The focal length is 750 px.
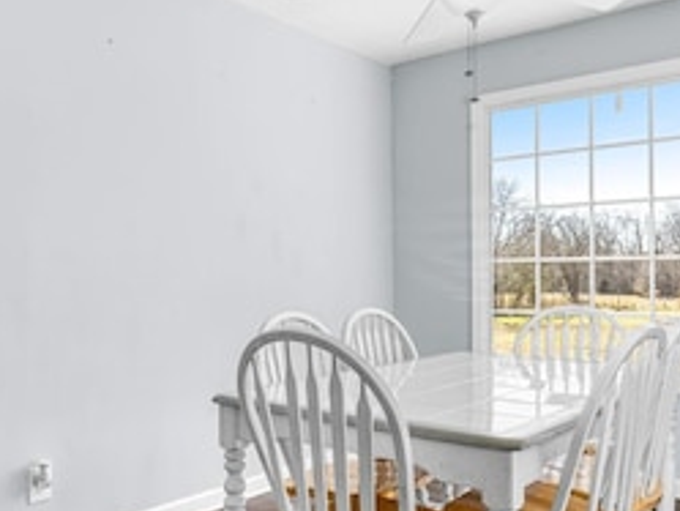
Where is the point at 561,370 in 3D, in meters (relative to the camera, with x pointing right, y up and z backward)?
(0.76, -0.40, -2.58)

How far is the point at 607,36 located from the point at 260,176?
1857mm

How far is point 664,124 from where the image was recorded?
3690 mm

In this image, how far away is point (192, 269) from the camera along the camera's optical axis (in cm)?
334

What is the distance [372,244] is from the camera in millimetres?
4478

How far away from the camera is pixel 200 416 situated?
3.35m

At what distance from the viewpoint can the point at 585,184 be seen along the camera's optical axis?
155 inches

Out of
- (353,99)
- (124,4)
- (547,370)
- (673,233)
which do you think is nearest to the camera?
(547,370)

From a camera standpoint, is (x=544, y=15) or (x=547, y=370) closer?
(x=547, y=370)

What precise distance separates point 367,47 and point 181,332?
2.02 meters

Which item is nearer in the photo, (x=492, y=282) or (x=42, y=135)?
(x=42, y=135)

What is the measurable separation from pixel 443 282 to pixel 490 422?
2732 millimetres

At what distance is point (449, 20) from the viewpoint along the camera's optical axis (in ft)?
12.7

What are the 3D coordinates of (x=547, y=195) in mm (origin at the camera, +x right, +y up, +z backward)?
(1107, 313, -4078)

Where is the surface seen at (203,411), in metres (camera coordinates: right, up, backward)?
(-0.63, -0.72, -3.36)

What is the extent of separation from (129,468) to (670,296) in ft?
8.62

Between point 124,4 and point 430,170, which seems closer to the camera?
point 124,4

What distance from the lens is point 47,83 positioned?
2765 mm

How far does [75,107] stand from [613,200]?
8.55ft

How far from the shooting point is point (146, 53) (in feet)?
10.3

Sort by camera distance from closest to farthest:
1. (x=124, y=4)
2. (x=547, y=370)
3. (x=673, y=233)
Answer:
(x=547, y=370) → (x=124, y=4) → (x=673, y=233)

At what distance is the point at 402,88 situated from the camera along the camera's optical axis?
15.2ft

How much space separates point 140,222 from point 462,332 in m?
2.03
